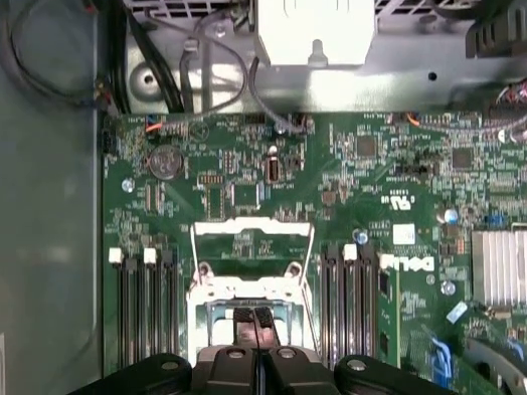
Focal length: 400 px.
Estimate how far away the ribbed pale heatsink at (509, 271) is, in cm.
23.2
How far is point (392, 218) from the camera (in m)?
0.242
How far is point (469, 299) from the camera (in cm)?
23.9
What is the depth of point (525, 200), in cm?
23.9
